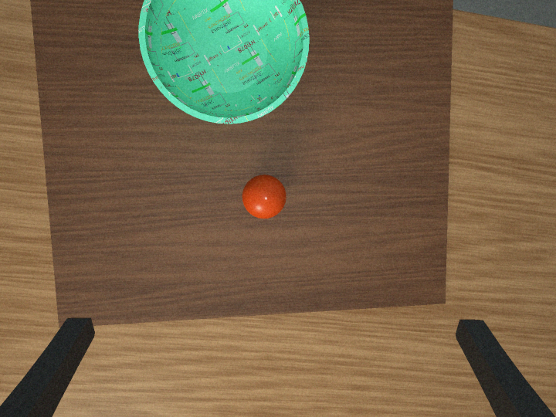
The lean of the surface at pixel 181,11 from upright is 48 deg.
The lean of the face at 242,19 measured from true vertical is 90 deg.
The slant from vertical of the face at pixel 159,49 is 35 deg.
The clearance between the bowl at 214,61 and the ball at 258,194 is 1.9 inches.
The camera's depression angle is 81 deg.
